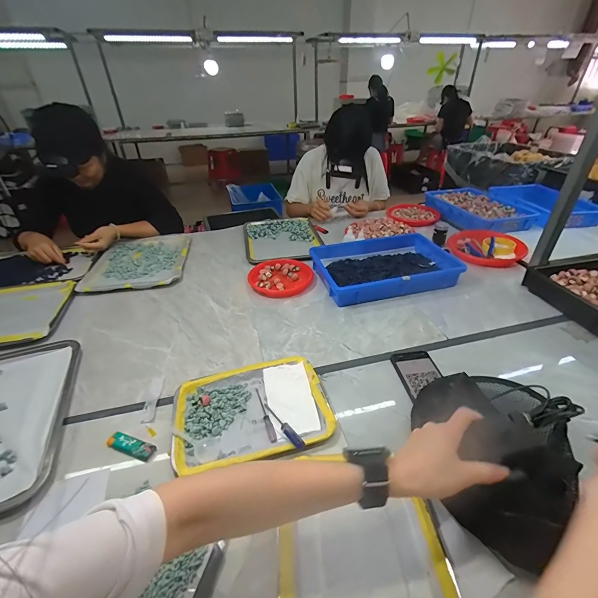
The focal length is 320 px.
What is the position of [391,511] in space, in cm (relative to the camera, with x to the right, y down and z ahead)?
(12.0, 27.3, 40.5)

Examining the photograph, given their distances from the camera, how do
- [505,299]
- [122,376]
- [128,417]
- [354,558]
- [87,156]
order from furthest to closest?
[87,156], [505,299], [122,376], [128,417], [354,558]

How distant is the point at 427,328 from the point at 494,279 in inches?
13.70

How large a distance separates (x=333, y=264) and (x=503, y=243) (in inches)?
22.61

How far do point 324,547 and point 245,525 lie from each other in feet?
0.54

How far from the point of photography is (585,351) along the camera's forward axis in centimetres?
66.5

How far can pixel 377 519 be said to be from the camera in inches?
15.86

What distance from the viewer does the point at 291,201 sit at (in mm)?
1602

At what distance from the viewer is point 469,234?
1.15 m

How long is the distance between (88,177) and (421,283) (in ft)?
4.59

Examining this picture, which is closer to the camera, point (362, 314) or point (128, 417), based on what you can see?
point (128, 417)

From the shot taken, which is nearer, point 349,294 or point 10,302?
point 349,294

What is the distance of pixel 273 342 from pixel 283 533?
0.38 m

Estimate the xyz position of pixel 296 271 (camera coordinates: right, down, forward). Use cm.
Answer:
(-0.7, -8.5, 97.6)

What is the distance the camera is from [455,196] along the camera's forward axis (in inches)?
57.10

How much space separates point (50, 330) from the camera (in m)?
0.77

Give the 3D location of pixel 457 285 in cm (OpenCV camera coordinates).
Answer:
(44.3, -3.8, 88.0)

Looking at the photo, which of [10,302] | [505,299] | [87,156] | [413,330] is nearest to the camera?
[413,330]

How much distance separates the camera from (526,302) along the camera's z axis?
82.1 cm

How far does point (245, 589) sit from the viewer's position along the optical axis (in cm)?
36.2

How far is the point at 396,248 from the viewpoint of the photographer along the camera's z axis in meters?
1.05

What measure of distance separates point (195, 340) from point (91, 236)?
27.48 inches

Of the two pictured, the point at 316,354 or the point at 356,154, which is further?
the point at 356,154
